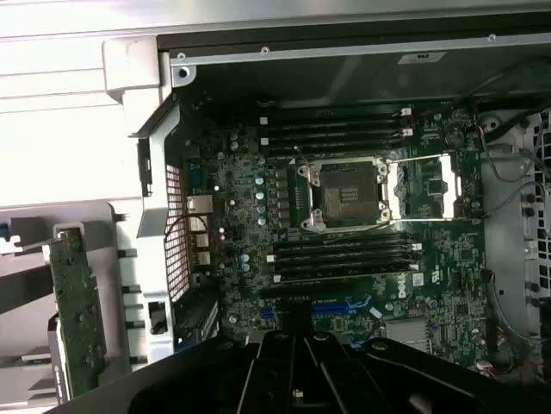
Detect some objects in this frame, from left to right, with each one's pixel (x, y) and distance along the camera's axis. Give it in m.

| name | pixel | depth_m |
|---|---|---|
| green circuit board card | [77, 298] | 0.313 |
| green computer motherboard | [370, 216] | 0.353 |
| open metal computer case | [388, 177] | 0.347 |
| silver metal heatsink | [412, 332] | 0.354 |

